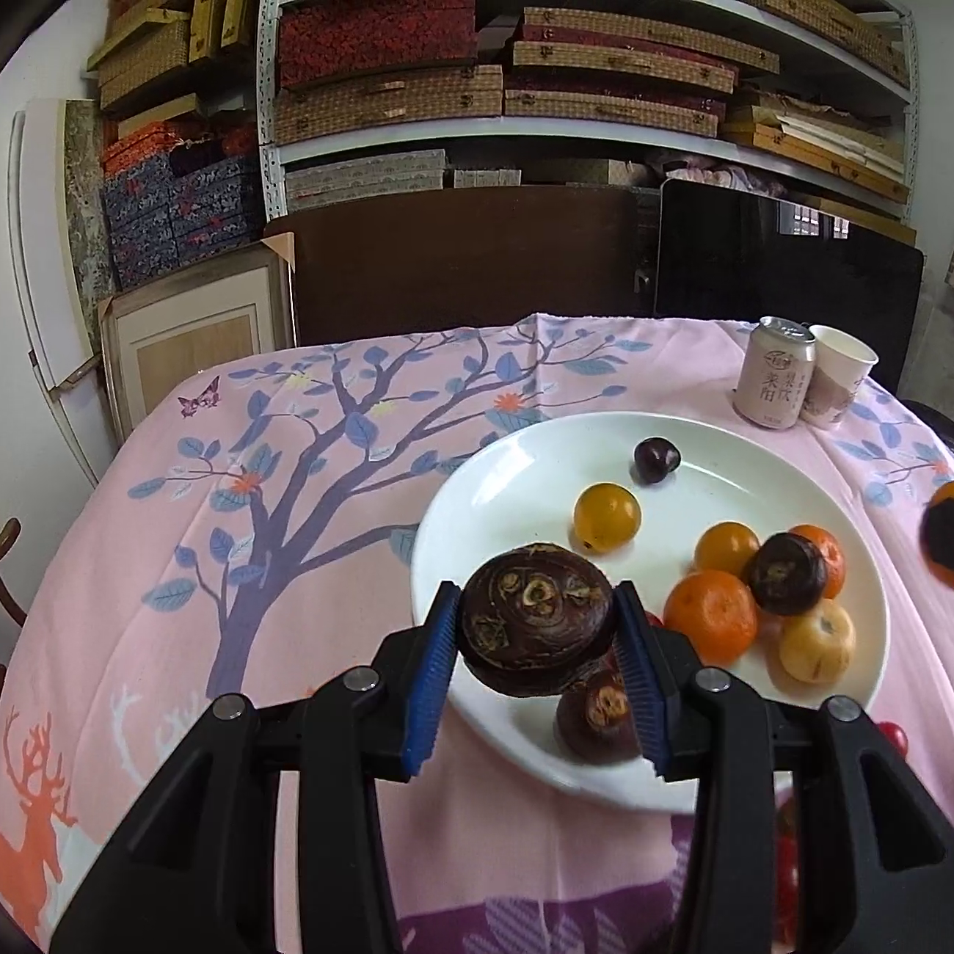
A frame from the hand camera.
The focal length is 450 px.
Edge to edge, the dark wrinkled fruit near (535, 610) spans 37 mm.
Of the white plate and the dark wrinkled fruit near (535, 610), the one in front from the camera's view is the dark wrinkled fruit.
